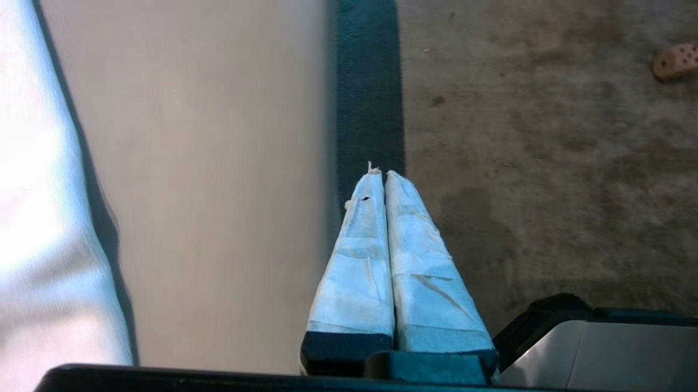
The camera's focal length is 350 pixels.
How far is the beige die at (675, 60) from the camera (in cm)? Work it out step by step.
Physical size ≈ 6.1 cm
Edges: (671, 46), (680, 77)
Apparent size = √((680 − 671)² + (77 − 46)²) = 32 px
Distance = focal length × physical size ÷ apparent size = 350 × 6.1 ÷ 32 = 66.7 cm
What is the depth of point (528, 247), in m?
0.655
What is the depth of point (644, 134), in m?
0.678
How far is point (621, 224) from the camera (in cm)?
65.5
